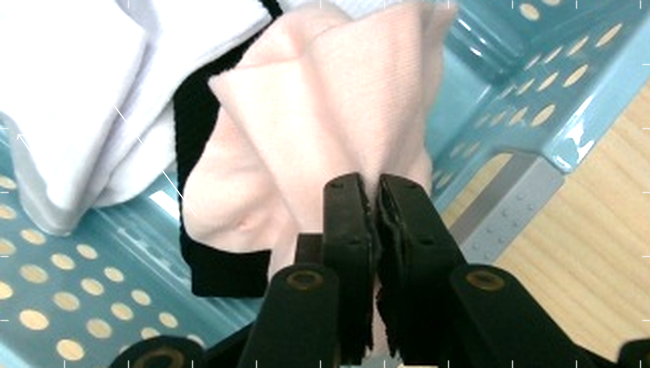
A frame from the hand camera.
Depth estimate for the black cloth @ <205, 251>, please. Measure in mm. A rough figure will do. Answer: Approx. 182 mm
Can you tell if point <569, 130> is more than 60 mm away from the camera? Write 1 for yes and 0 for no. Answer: 1
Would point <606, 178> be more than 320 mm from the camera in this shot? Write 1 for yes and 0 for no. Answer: 0
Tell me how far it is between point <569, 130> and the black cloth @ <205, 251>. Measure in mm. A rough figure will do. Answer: Approx. 140 mm
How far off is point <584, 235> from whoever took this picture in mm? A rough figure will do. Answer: Approx. 201 mm
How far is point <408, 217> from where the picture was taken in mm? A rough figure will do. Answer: Approx. 87 mm
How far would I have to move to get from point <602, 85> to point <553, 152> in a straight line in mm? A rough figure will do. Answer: Approx. 22 mm
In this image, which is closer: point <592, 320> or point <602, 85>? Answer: Point <602, 85>
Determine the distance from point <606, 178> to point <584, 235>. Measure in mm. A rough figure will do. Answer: Approx. 28 mm
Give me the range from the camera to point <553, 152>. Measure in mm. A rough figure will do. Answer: Approx. 117 mm
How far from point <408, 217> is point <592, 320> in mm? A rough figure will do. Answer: Approx. 169 mm
